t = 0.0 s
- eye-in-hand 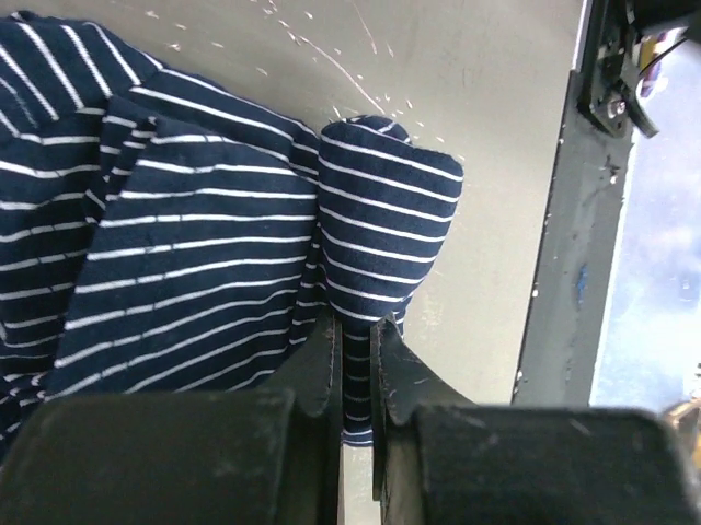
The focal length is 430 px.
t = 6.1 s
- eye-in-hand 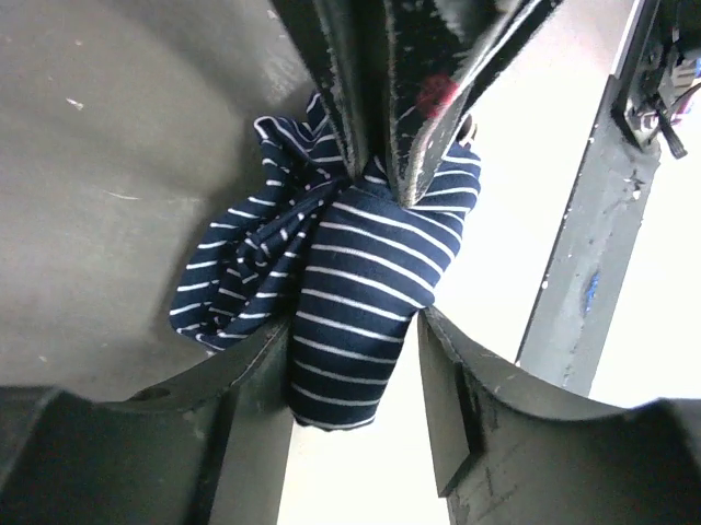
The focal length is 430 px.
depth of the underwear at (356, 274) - 12.2 centimeters.
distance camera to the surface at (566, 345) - 29.5 centimeters.
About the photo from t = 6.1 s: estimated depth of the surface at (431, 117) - 7.8 centimeters.
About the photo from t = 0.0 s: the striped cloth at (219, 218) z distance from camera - 10.9 centimeters.
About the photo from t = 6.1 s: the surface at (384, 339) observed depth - 12.5 centimeters.
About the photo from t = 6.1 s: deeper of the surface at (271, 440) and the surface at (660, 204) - The surface at (660, 204).
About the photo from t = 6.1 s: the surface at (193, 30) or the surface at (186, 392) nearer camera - The surface at (186, 392).
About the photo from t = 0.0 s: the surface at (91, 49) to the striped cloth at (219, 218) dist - 4.6 centimeters.
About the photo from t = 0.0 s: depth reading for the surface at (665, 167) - 42.2 centimeters.
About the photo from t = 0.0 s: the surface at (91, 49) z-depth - 9.4 centimeters.
